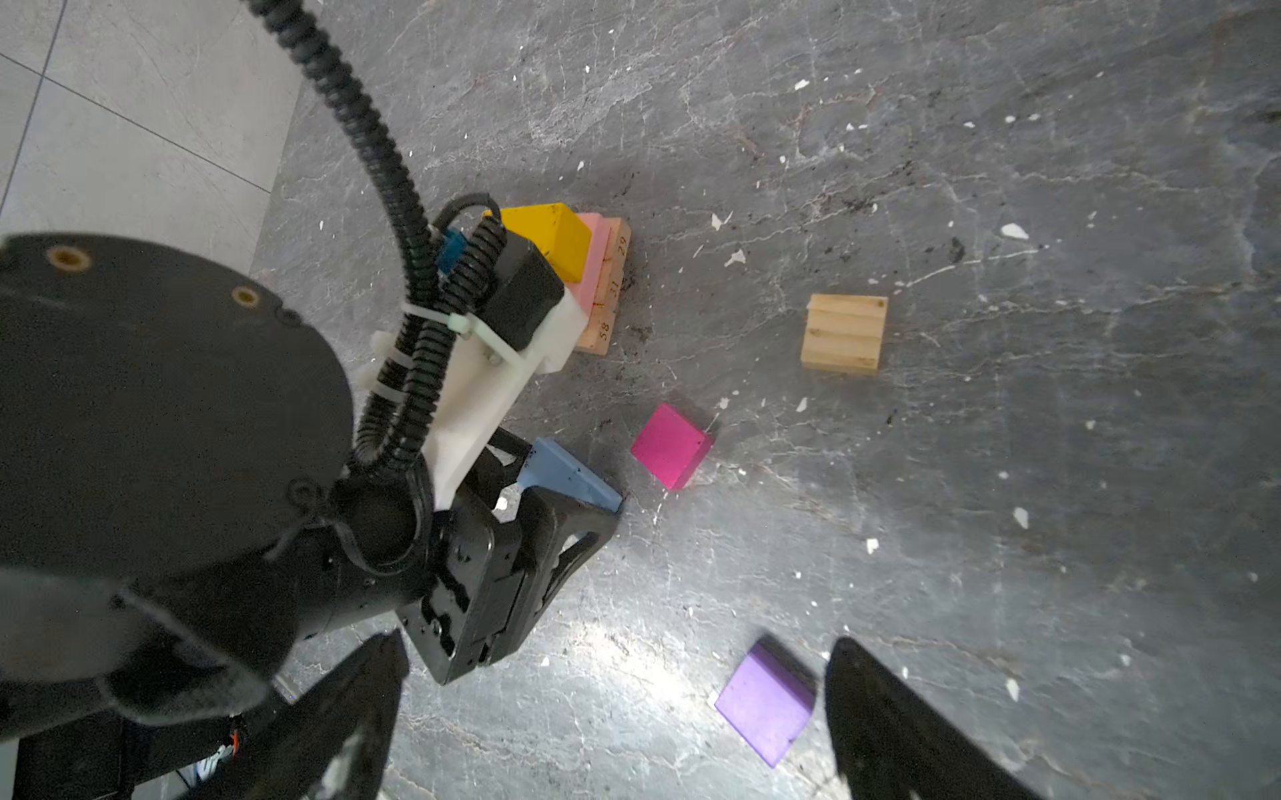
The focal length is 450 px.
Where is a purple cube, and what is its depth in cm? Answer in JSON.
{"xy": [762, 701], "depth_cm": 18.3}
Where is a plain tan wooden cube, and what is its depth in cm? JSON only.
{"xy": [844, 332], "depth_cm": 19.0}
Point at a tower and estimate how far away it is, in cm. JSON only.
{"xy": [602, 297], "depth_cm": 25.6}
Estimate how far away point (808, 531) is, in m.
0.198
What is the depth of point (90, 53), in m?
0.471
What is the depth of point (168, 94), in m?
0.522
